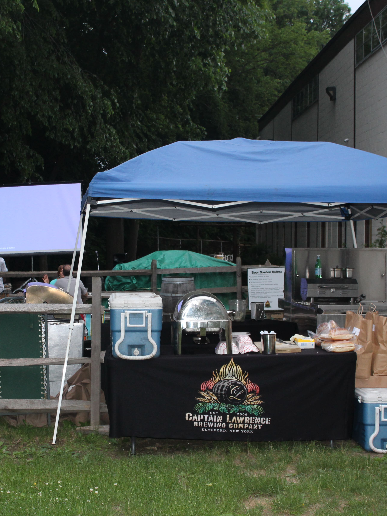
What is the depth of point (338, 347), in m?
5.086
